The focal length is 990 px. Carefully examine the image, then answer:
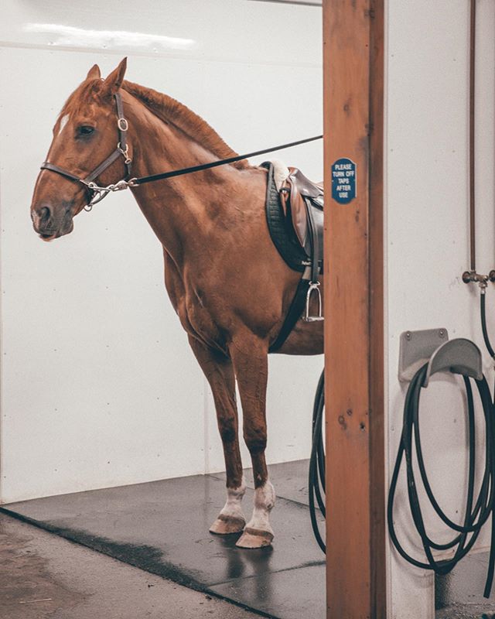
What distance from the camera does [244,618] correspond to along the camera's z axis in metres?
3.51

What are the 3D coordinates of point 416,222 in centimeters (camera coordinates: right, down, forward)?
(53, -27, 308)

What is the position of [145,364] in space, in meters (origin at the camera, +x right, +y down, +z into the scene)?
(-0.61, 0.33, 5.89)

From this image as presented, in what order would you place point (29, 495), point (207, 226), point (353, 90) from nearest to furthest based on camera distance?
point (353, 90) < point (207, 226) < point (29, 495)

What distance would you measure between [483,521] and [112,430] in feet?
9.91

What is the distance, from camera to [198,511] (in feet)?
16.8

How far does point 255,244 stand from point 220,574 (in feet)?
4.83

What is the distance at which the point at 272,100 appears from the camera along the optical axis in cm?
625

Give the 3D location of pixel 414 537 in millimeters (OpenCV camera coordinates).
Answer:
(534, 729, 3158)

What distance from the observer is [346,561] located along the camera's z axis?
10.2ft

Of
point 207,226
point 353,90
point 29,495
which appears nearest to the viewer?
point 353,90

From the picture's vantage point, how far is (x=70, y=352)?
5.64m

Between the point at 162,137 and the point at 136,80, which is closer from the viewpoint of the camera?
the point at 162,137

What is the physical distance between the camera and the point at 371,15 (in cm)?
294

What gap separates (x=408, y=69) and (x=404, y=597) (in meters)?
1.65

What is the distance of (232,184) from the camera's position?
180 inches

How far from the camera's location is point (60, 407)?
18.4 feet

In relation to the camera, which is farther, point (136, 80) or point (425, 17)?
point (136, 80)

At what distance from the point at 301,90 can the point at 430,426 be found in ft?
11.9

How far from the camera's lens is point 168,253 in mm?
4574

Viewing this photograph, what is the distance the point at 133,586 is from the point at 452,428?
1495 millimetres

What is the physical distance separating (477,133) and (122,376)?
3148 mm

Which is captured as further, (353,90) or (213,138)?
(213,138)
